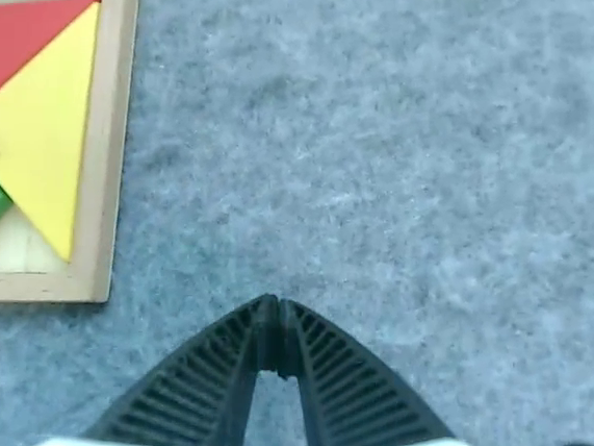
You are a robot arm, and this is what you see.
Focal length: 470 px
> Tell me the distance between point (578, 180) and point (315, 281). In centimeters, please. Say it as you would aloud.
eight centimetres
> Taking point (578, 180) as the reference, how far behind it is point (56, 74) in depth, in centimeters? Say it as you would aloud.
three centimetres
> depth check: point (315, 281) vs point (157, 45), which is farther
point (157, 45)
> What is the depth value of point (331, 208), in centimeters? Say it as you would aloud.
fifteen centimetres
